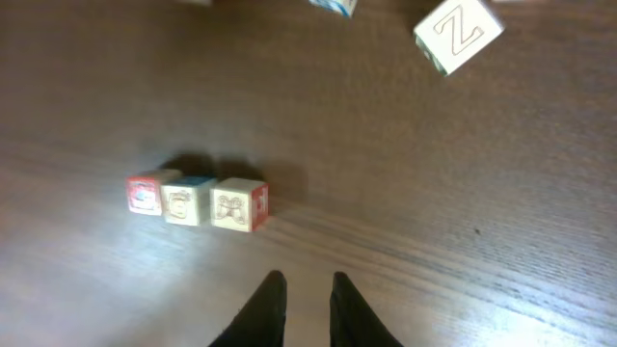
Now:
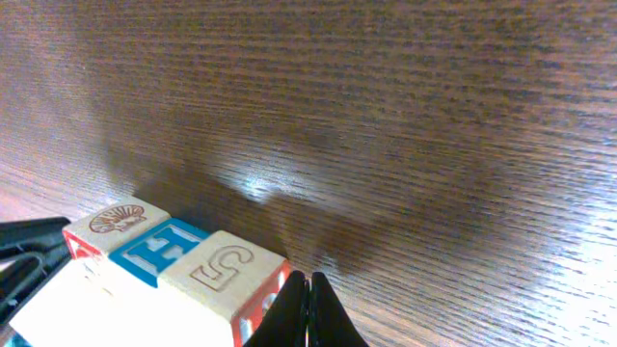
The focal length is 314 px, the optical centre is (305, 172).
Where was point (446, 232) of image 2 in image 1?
[337, 169]
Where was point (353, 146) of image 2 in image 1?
[307, 137]
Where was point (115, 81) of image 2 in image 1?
[190, 101]
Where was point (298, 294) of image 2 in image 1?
on the gripper
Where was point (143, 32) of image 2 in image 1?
[218, 83]
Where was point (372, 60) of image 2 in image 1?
[316, 109]
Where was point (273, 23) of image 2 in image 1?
[282, 92]
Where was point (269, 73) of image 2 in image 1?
[278, 108]
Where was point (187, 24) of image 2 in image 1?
[244, 85]
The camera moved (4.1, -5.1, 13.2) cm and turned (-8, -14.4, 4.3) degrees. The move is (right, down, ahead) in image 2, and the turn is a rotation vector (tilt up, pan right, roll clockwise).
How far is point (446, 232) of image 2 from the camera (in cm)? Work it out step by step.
Same point in image 1: (337, 169)
Lens distortion: small
Without the rotation = (337, 169) rotated by (8, 14.4, -4.3) degrees = (420, 117)
Disparity in y = 117 - 232 = -115 px
Pixels from centre = 117 - 172 = -55 px
Depth = (focal length × move down - pixels from centre × move ahead) / disparity = (314 × (-5.1) - (-55) × 13.2) / (-115) = (-1601.4 - (-726)) / (-115) = -875.4 / (-115) = 7.6 cm
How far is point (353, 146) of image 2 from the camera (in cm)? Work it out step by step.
Same point in image 1: (307, 137)
Lens distortion: small
Without the rotation = (307, 137) rotated by (8, 14.4, -4.3) degrees = (384, 86)
Disparity in y = 86 - 146 = -60 px
Pixels from centre = 86 - 172 = -86 px
Depth = (focal length × move down - pixels from centre × move ahead) / disparity = (314 × (-5.1) - (-86) × 13.2) / (-60) = (-1601.4 - (-1135.2)) / (-60) = -466.2 / (-60) = 7.8 cm
